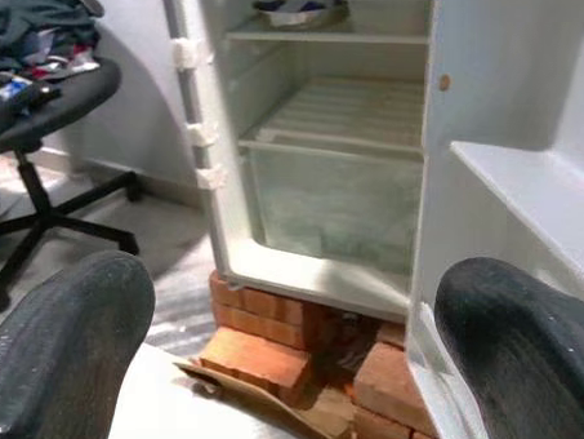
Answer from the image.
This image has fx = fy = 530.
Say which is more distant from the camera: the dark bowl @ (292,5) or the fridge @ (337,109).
the fridge

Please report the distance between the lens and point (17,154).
around 1.293m

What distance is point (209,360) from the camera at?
around 0.984m

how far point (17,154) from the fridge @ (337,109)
around 0.861m

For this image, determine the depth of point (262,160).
around 0.883m

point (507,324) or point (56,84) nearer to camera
point (507,324)

